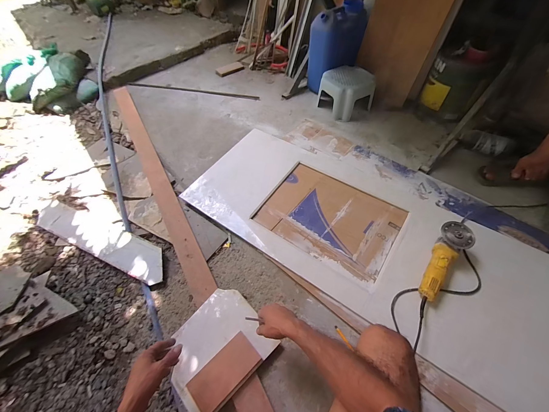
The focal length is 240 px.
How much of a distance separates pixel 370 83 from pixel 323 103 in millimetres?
266

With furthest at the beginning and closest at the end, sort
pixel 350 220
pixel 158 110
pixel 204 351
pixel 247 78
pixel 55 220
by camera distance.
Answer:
1. pixel 247 78
2. pixel 158 110
3. pixel 55 220
4. pixel 350 220
5. pixel 204 351

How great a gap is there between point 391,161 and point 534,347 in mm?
803

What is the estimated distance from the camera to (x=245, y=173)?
1.161m

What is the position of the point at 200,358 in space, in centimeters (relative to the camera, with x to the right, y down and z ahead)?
(-22.5, 46.3, 73.1)

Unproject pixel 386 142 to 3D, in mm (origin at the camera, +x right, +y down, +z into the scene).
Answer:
(583, -331, 1254)

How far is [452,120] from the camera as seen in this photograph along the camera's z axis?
127.3 cm

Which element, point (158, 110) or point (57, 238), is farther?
point (158, 110)

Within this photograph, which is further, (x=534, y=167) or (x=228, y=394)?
(x=534, y=167)

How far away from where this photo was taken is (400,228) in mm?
953

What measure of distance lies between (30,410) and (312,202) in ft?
3.758

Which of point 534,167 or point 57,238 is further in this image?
point 57,238

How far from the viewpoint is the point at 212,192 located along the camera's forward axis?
44.01 inches

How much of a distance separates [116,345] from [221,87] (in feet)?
5.273

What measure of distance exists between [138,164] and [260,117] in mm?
732

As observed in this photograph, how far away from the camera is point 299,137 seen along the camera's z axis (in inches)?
51.27

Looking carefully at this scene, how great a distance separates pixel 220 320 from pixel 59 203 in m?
1.016

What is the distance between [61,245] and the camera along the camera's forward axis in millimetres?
1035

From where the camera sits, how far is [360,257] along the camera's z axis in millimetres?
905

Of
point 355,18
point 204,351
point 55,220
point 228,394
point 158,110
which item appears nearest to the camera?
point 228,394

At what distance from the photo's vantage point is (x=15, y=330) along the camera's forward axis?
771mm

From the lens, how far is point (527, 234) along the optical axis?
3.006 feet

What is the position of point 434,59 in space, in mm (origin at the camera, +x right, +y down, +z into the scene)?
(817, -746, 1229)
